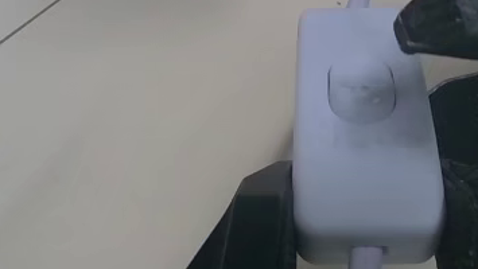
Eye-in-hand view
The white inline switch at x=366, y=160 — depth? Answer: 85 millimetres from the camera.
Is the white inline switch at x=366, y=160's width bigger than 10 millimetres? Return a boolean. Answer: True
